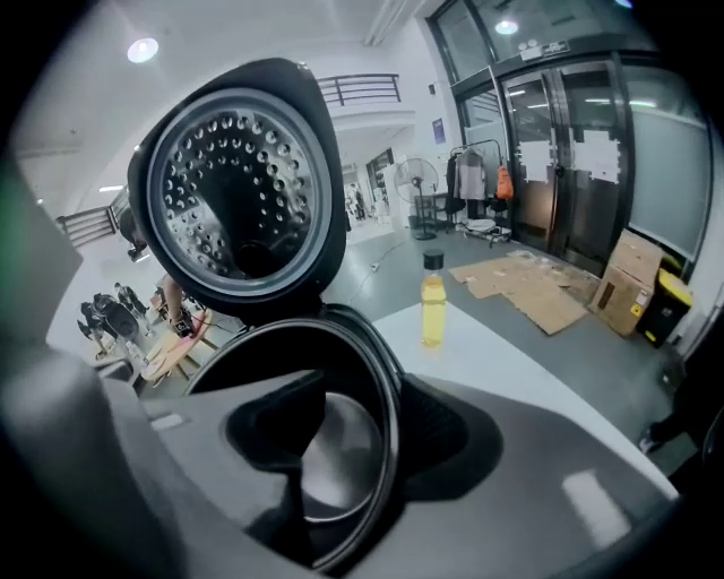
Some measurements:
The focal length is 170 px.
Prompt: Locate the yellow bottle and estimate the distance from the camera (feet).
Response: (433, 305), 0.9 feet

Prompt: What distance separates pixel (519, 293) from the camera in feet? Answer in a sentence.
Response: It's 4.3 feet away.

